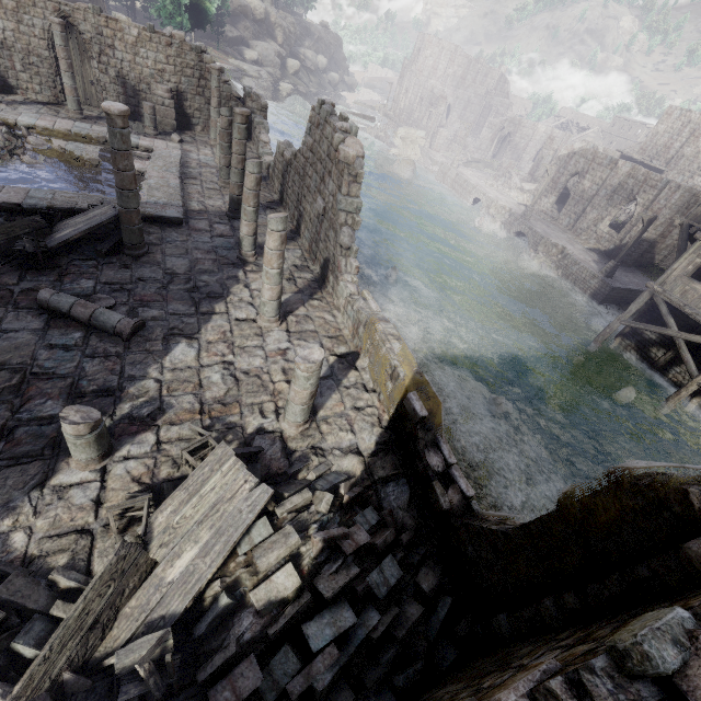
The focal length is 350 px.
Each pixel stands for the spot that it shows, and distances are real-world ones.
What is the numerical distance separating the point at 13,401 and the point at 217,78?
2057cm

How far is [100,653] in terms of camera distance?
4660 mm

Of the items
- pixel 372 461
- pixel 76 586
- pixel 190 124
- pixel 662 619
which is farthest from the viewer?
pixel 190 124

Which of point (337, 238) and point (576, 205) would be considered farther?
point (576, 205)

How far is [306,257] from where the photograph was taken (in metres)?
13.9

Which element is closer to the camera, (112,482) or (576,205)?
(112,482)

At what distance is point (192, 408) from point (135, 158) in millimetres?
16472

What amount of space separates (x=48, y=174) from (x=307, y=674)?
18825 mm

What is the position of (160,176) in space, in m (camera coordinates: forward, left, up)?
(15.59, 8.45, 7.72)

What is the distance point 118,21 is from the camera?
61.2 ft

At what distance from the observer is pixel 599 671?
99.7 inches

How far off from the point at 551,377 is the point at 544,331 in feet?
15.3

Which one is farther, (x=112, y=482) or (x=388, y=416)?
(x=388, y=416)

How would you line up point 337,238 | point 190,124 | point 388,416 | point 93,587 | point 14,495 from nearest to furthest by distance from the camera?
point 93,587 → point 14,495 → point 388,416 → point 337,238 → point 190,124

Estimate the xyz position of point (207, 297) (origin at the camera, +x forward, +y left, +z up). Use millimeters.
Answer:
(10648, 4343, 1614)

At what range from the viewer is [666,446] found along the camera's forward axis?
16.3 m

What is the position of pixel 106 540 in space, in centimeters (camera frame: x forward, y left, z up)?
(557, 388, -302)

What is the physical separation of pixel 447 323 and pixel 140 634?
17955 mm

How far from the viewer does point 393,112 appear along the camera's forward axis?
236 ft

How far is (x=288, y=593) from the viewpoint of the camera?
17.1ft

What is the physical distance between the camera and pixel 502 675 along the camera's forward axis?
139 inches

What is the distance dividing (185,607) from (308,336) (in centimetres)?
695

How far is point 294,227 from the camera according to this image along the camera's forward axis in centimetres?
1558
